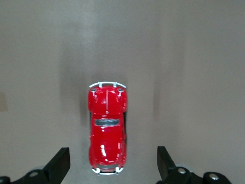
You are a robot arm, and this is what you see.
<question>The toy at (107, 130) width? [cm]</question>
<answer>4.0 centimeters</answer>
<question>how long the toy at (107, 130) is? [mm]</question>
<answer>113 millimeters</answer>
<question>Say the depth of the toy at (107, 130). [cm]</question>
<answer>16.2 centimeters</answer>
